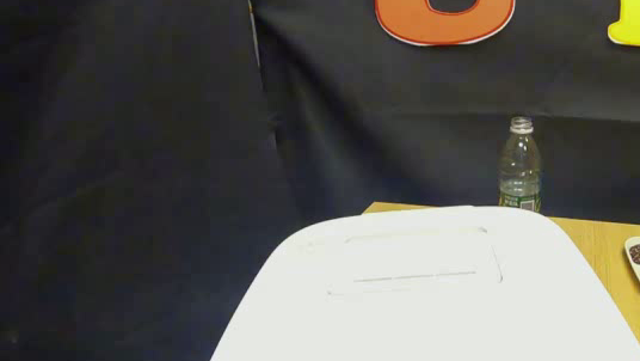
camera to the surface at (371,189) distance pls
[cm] around 79.4 centimetres
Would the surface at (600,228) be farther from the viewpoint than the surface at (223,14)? no
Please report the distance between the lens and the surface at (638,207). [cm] around 52.6 centimetres
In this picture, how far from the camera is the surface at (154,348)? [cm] around 70.4 centimetres
